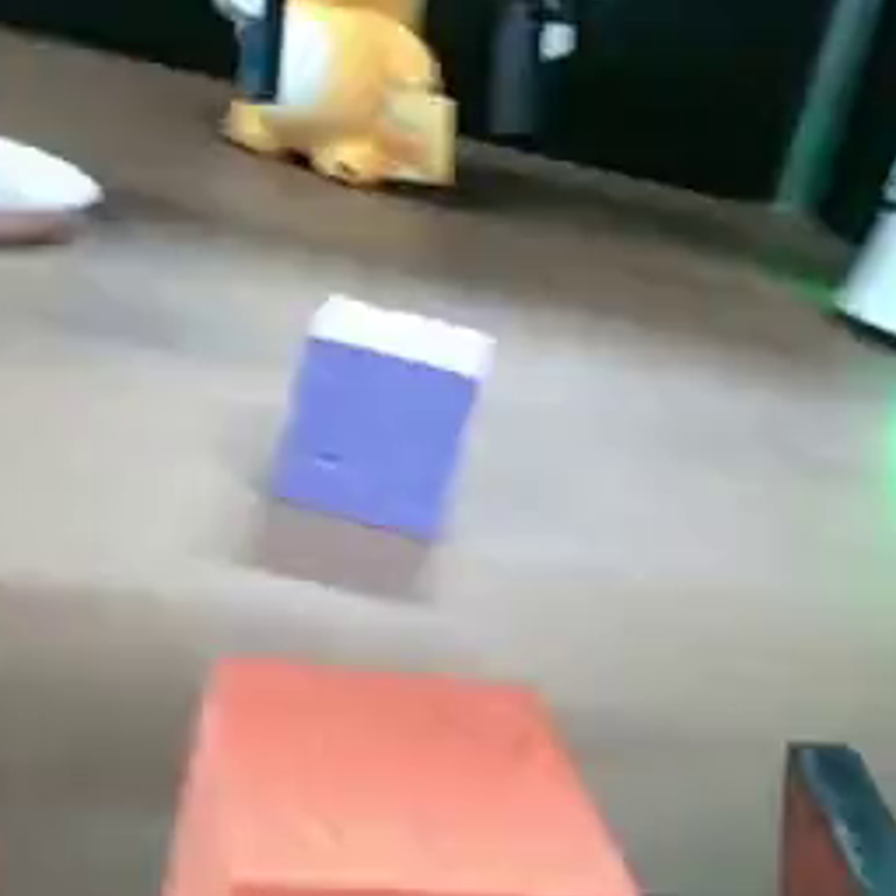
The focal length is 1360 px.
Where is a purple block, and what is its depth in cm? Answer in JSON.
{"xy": [390, 379], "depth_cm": 45.0}
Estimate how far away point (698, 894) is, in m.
0.31
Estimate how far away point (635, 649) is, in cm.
42.3
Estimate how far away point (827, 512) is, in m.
0.60
